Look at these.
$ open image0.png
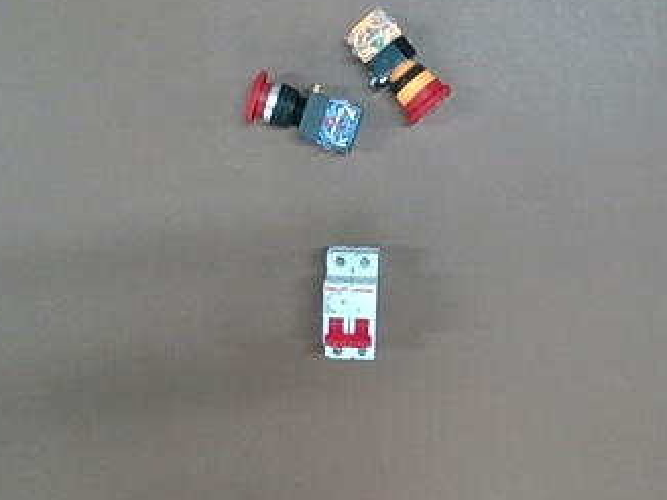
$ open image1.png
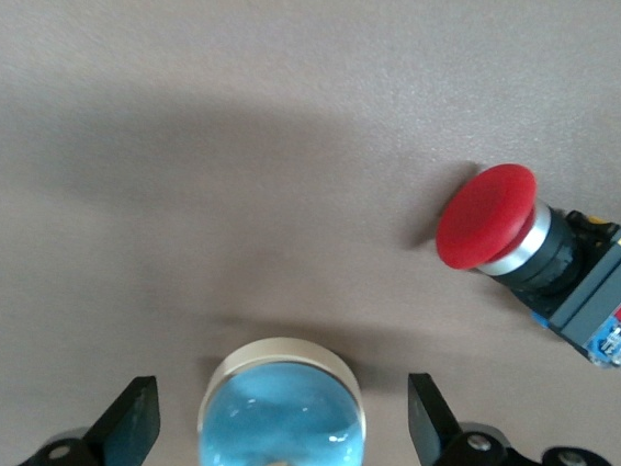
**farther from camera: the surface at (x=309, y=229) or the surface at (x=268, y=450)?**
surface at (x=309, y=229)

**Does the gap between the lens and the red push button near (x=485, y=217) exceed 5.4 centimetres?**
yes

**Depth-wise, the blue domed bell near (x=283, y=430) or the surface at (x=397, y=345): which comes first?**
blue domed bell near (x=283, y=430)

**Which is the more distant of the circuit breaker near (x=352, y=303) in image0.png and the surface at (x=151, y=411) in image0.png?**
surface at (x=151, y=411) in image0.png

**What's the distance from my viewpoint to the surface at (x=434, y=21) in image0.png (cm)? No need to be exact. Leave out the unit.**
55

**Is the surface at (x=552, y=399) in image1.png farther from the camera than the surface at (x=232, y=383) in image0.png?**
no

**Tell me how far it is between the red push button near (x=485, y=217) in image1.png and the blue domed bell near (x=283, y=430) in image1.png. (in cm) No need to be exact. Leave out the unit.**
9

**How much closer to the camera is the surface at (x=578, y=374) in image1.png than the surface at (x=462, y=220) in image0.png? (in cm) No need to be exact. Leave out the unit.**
41

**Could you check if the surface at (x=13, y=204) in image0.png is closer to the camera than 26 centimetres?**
no

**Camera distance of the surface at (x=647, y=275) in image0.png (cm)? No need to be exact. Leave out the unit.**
57

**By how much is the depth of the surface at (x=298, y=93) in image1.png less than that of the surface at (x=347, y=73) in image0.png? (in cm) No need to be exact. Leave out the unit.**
42

